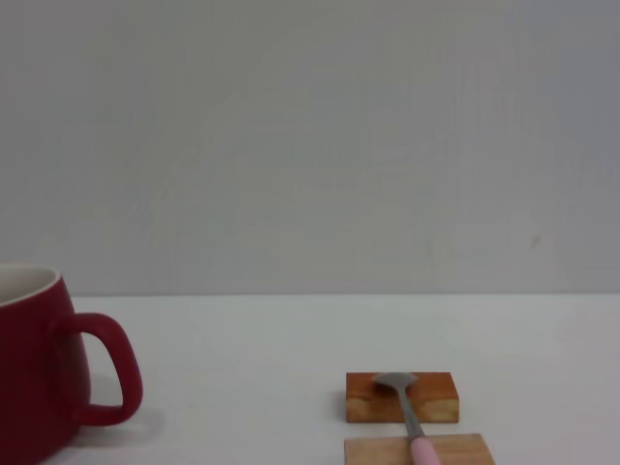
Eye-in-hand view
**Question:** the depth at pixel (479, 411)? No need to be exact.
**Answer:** ~34 cm

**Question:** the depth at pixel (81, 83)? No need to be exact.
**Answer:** ~49 cm

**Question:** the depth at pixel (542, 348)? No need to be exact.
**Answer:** ~41 cm

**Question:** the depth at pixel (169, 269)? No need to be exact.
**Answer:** ~53 cm

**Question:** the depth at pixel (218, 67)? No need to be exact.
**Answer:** ~48 cm

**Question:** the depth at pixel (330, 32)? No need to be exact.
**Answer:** ~46 cm

